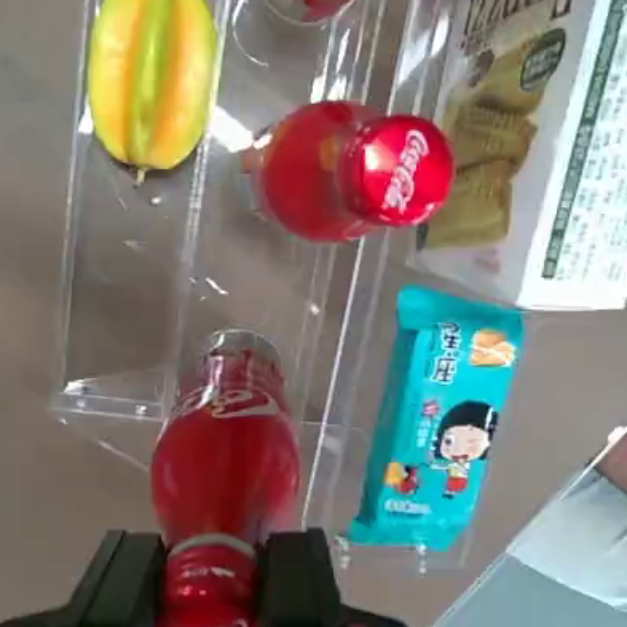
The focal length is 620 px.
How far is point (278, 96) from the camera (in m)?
0.392
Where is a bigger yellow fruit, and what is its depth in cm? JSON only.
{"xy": [153, 67], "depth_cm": 31.6}
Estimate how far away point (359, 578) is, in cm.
50.4
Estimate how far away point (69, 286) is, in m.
0.409
